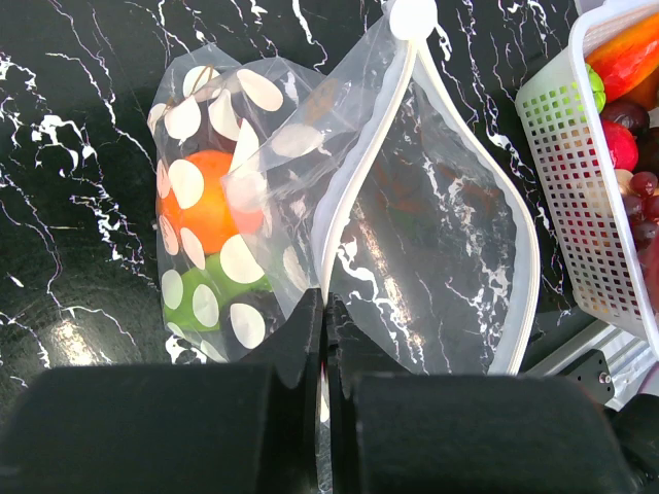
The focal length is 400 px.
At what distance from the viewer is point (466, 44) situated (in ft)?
1.40

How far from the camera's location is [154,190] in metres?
0.32

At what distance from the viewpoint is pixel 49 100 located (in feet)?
0.96

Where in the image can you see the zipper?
[327,216]

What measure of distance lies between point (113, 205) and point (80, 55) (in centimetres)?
11.5

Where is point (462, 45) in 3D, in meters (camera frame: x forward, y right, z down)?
(0.423, 0.140, -0.218)

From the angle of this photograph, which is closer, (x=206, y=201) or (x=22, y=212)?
(x=206, y=201)

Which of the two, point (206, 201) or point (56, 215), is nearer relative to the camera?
point (206, 201)

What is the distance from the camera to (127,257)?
315 millimetres

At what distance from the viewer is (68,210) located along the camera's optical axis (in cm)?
30.0

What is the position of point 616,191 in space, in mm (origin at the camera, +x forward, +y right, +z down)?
(353, 253, -52)

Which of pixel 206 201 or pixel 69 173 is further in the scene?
pixel 69 173

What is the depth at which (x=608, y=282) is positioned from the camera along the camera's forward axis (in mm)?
408

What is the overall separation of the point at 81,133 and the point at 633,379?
2.230 ft

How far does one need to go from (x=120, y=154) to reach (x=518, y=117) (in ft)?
1.34

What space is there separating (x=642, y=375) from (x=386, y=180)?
454 millimetres

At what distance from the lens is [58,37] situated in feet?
0.97

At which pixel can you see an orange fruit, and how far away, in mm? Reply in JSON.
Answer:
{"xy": [206, 205], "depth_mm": 250}

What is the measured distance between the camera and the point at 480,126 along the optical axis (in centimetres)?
43.3
